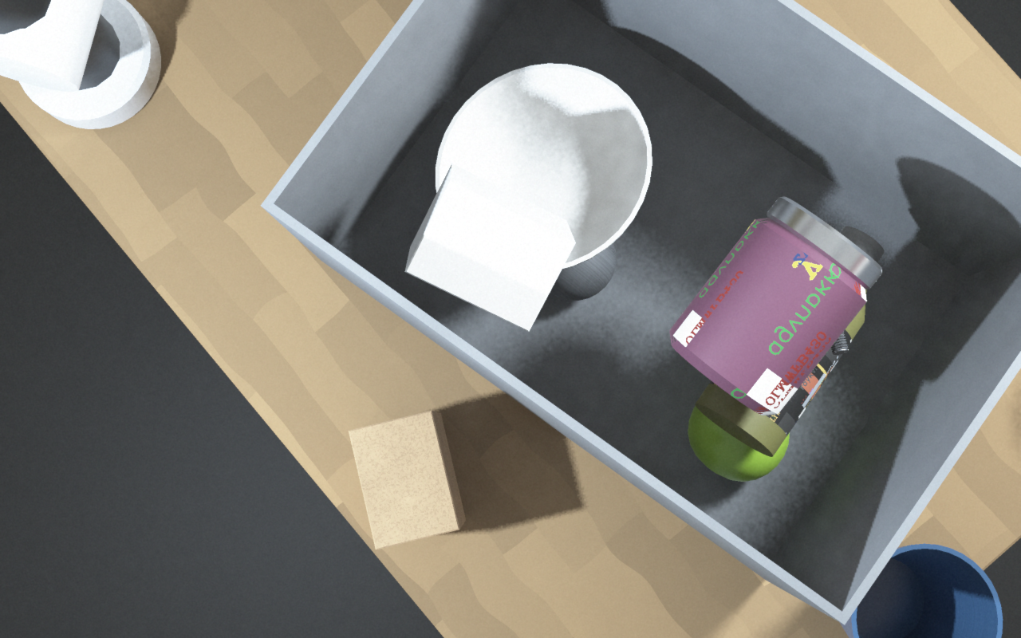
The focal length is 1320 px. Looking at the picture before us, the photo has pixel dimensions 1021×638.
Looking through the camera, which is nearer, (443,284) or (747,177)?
(443,284)

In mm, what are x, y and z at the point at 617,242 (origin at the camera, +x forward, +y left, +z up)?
(925, -75, 54)

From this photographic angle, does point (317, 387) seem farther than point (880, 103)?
Yes

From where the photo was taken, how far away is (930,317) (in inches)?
36.18

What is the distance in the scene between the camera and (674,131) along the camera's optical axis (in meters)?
0.932

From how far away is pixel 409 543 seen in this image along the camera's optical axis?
0.910 m

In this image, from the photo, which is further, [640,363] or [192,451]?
[192,451]

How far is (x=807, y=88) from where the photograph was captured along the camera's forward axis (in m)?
0.804

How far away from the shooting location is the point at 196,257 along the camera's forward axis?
0.929 metres

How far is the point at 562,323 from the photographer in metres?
0.920

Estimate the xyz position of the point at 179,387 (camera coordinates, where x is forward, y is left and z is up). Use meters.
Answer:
(1.692, 0.424, -0.089)

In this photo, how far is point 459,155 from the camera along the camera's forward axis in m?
0.874

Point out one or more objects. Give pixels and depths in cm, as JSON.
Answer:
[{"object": "cup", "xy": [928, 598], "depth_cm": 89.3}, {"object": "bowl", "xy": [557, 148], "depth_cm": 88.6}]

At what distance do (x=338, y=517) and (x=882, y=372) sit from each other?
3.029 ft

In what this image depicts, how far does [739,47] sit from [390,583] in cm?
103.3

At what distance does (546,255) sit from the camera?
0.747 metres

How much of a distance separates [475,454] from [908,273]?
0.327 m

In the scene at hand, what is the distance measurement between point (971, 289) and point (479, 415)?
0.344m
